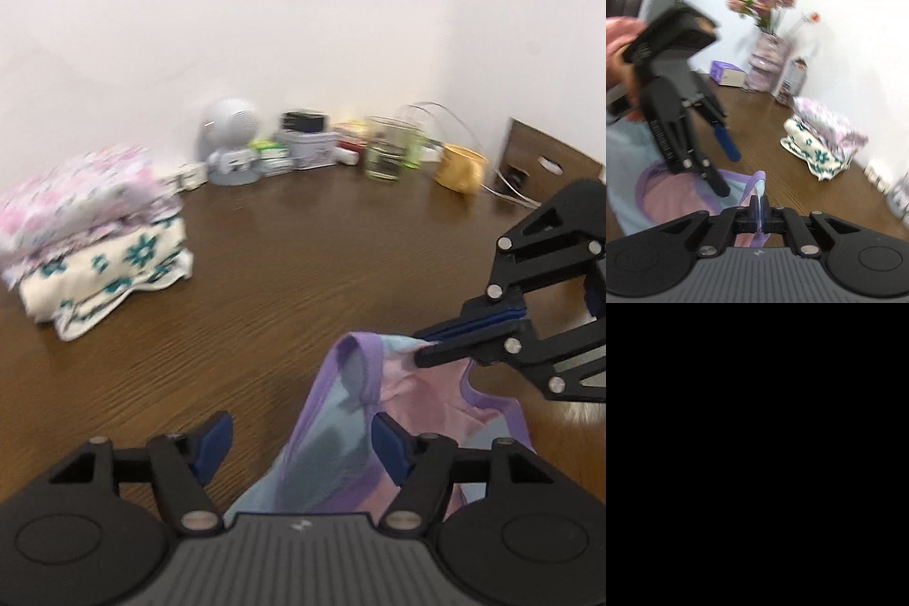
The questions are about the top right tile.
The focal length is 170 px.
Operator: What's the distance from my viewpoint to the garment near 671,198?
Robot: ~200 millimetres.
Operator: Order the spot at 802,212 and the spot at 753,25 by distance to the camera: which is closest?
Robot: The spot at 802,212.
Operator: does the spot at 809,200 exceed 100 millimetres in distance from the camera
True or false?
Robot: True.
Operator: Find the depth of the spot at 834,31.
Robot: ~470 millimetres.
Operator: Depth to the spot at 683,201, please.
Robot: ~202 millimetres.
